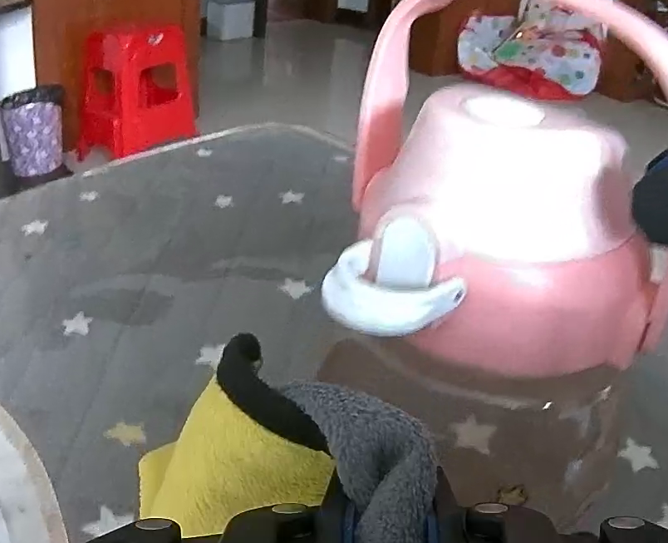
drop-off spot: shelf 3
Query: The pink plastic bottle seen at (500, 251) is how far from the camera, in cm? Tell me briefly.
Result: Roughly 14.9cm.
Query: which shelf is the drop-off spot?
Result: shelf 3
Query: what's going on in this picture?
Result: a gripper is holding a yellow and grey cloth by a pink-topped bottle on a grey star-patterned surface, with a red stool in the background.
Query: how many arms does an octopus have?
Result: an octopus has eight arms.
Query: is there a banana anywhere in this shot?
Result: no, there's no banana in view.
